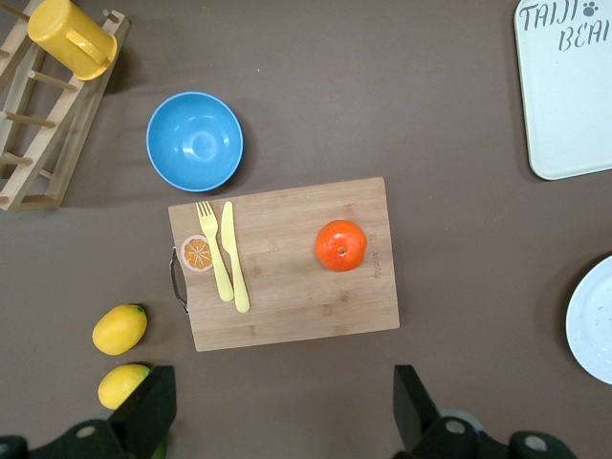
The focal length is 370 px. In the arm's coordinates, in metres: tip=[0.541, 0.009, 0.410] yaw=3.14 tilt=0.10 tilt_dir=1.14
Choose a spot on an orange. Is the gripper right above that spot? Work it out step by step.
Orange: pixel (340, 244)
Where the gripper would land: (313, 226)
Error right in the image ≈ 0.038 m
Error up in the image ≈ -0.015 m
Image right, in the arm's axes = (cos(yaw), sin(yaw)) = (cos(3.14), sin(3.14)) = (-1.000, 0.002)
Image up, in the arm's axes = (-sin(yaw), cos(yaw)) = (-0.002, -1.000)
Move = error right × image right + error up × image up = 0.038 × (-1.000, 0.002) + (-0.015) × (-0.002, -1.000) = (-0.038, 0.015) m
New position = tip + move = (0.541, 0.009) + (-0.038, 0.015) = (0.503, 0.024) m
Length of the move = √((-0.038)² + 0.015²) = 0.041 m
Lined up (within 0.02 m)? 0.041 ≥ 0.02, so no
